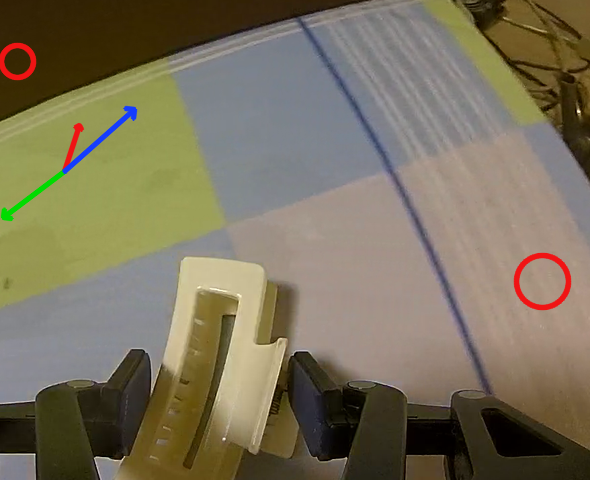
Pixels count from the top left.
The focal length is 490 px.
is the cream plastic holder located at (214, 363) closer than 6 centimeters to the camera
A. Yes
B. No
B. No
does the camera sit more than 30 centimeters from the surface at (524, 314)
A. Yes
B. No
B. No
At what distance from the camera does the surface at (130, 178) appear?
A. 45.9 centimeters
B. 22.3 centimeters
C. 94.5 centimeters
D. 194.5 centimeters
B. 22.3 centimeters
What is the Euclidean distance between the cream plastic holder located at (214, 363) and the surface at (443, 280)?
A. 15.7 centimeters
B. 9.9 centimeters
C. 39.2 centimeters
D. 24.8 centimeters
B. 9.9 centimeters
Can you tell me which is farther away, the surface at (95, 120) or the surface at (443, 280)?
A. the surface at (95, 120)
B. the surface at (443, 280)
A. the surface at (95, 120)
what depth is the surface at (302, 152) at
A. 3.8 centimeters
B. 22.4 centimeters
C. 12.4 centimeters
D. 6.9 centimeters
B. 22.4 centimeters
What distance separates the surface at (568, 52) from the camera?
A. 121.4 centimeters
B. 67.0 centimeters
B. 67.0 centimeters
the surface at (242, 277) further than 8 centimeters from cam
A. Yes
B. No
A. Yes
